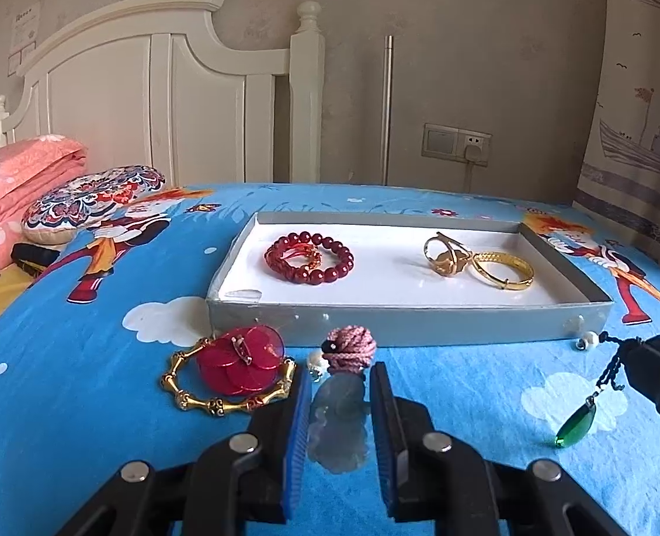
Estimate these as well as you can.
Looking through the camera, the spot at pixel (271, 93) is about 839mm away.
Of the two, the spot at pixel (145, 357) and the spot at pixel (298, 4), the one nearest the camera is the spot at pixel (145, 357).
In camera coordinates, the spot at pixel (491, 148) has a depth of 832mm.
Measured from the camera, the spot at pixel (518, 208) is 545mm away.
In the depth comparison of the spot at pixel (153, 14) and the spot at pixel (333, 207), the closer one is the spot at pixel (333, 207).
